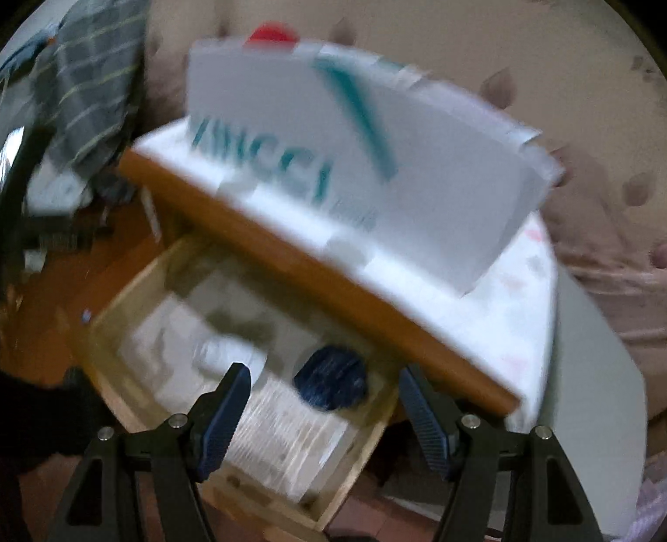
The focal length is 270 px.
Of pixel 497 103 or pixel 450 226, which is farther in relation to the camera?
pixel 497 103

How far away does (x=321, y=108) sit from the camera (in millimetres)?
145

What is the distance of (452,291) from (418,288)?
0.098 feet

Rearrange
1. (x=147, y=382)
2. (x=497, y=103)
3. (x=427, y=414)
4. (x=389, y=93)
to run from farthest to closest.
1. (x=497, y=103)
2. (x=147, y=382)
3. (x=389, y=93)
4. (x=427, y=414)

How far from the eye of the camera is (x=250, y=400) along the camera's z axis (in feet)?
0.99

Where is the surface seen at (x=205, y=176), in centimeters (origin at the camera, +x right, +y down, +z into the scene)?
(-11.2, -8.6, 21.0)

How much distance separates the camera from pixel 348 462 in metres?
0.24

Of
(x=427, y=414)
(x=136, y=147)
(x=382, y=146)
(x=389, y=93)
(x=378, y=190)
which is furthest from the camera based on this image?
(x=136, y=147)

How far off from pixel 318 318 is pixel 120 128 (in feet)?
3.04

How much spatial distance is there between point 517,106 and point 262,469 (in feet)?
2.08

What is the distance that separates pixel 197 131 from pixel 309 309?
29.0cm

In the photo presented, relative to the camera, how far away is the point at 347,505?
1.359 feet

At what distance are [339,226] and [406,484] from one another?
42.7 centimetres

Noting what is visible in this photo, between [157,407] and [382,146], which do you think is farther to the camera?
[157,407]

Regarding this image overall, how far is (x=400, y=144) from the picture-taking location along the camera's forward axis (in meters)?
0.14

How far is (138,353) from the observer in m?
0.30

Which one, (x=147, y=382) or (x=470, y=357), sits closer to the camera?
(x=470, y=357)

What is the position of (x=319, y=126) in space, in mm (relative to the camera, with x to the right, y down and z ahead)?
(-8, -93, 155)

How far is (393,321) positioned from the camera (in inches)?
6.61

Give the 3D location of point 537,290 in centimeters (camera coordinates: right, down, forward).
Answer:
(22.3, 1.5, 23.2)

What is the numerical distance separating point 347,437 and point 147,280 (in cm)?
34.6

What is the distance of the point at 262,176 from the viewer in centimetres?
21.1

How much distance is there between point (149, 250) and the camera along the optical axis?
705 millimetres
